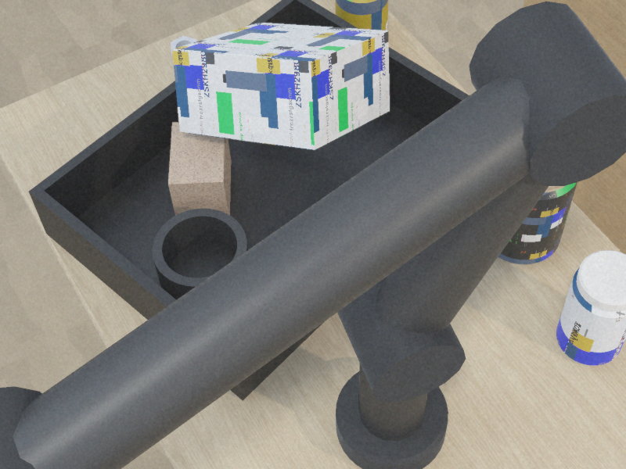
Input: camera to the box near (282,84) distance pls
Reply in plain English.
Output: Somewhere near 975 millimetres.
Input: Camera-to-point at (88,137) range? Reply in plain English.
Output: About 1188 millimetres.
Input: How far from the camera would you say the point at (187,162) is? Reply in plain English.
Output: Its depth is about 1067 millimetres.
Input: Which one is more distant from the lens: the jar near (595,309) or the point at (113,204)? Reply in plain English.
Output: The point at (113,204), by depth.
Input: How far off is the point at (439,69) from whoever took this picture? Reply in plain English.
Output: Maybe 1235 millimetres.
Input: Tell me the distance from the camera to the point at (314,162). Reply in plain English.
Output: I'd estimate 1152 millimetres.
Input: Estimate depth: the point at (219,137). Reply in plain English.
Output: The depth is 1038 millimetres.
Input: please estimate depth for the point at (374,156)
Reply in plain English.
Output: Somewhere near 1155 millimetres.
